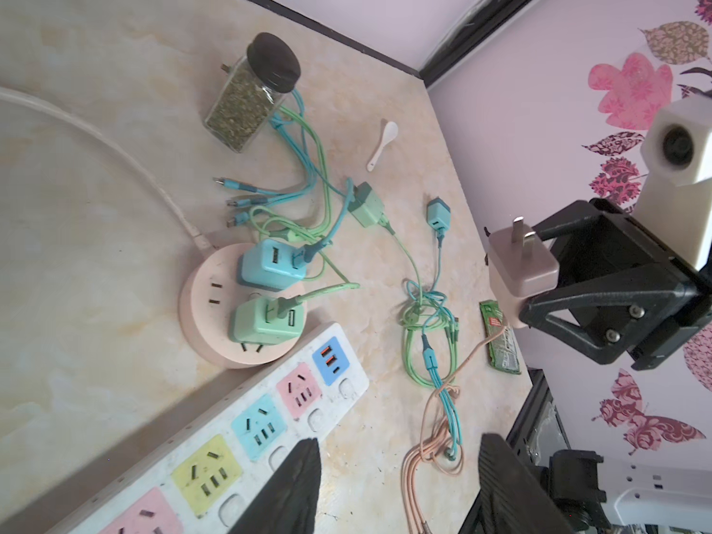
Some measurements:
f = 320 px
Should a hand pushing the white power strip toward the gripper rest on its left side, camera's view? yes
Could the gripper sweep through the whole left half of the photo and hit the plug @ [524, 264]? no
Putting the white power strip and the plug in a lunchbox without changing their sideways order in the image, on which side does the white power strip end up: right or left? left
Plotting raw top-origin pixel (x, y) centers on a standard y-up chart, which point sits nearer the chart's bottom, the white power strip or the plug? the plug
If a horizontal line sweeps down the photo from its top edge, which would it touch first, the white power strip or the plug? the plug
